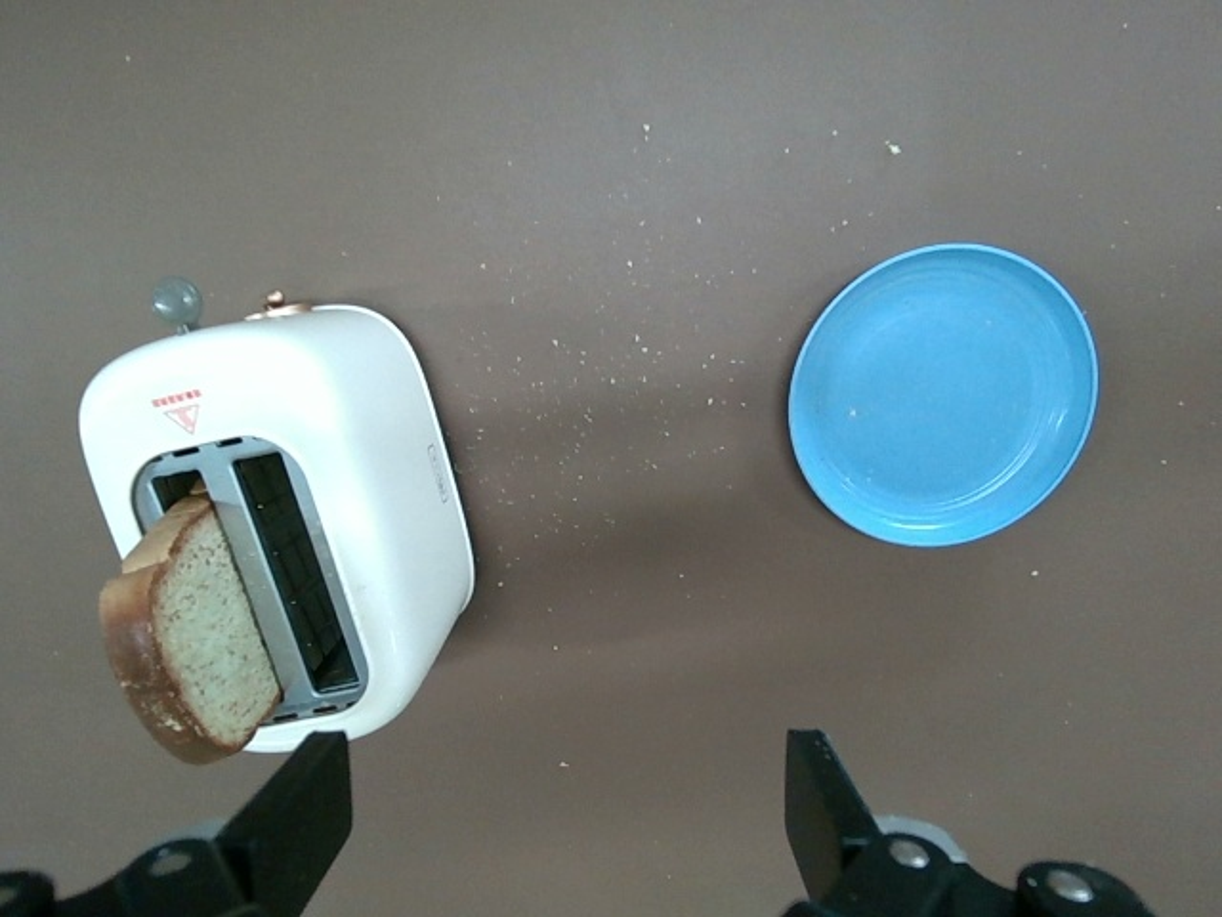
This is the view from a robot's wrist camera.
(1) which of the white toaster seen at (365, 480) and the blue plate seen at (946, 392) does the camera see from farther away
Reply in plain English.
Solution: It would be the blue plate.
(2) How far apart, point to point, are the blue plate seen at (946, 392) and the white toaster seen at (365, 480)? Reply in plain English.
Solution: 370 mm
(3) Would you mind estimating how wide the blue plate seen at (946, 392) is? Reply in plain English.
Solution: About 197 mm, judging by the image.
